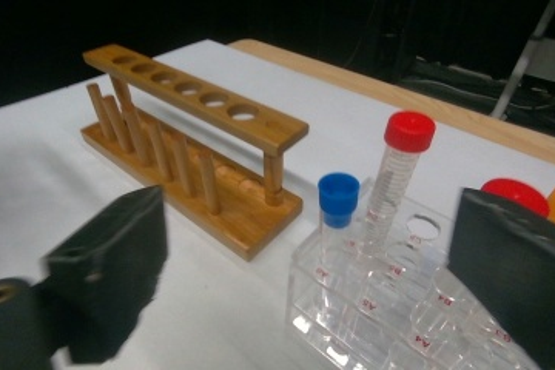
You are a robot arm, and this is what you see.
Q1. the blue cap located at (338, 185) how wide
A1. 0.014 meters

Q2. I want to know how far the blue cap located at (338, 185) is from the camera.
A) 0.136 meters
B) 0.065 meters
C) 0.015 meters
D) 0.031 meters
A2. A) 0.136 meters

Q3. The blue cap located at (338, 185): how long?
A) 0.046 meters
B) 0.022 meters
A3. B) 0.022 meters

